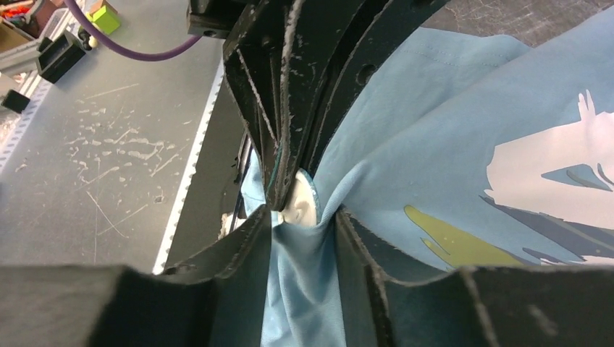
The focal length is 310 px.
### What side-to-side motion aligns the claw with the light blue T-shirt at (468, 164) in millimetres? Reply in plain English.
My estimate is 89 millimeters to the right.

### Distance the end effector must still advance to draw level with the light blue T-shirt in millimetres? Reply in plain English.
The light blue T-shirt is 29 millimeters ahead.

